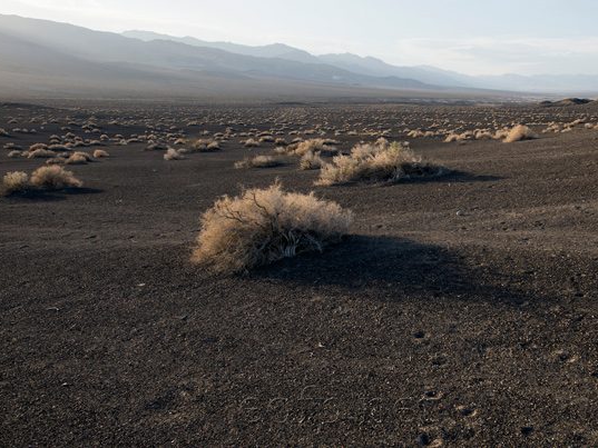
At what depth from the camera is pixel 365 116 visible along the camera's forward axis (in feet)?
211

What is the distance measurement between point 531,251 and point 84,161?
23.7 m

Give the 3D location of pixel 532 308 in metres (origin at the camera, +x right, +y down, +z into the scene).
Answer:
(2.42, 0.87, 4.30)

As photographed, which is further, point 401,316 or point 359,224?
point 359,224

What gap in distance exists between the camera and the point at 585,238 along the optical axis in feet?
20.2

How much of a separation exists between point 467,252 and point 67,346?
5102 mm

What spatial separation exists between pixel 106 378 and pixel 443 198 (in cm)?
880

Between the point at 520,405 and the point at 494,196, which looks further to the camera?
the point at 494,196

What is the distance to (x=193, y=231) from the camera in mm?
9462

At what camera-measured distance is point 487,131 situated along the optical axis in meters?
29.7

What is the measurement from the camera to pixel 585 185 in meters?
9.71

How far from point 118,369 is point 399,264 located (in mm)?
3725

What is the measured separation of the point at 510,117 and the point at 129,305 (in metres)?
56.4

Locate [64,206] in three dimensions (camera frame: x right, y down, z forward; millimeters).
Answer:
(-7202, -547, 13126)

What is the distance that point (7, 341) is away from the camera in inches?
186

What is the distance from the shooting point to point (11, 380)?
13.0ft

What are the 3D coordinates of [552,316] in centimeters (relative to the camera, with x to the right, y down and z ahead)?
(251, 91, 411)

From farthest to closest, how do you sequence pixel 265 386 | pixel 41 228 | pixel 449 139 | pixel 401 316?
pixel 449 139
pixel 41 228
pixel 401 316
pixel 265 386

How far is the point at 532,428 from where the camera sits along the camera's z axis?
2774 millimetres

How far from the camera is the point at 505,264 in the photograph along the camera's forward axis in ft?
17.7

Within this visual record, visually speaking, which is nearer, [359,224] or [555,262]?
[555,262]

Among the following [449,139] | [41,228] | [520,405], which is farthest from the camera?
[449,139]

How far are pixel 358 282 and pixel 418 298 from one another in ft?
2.87
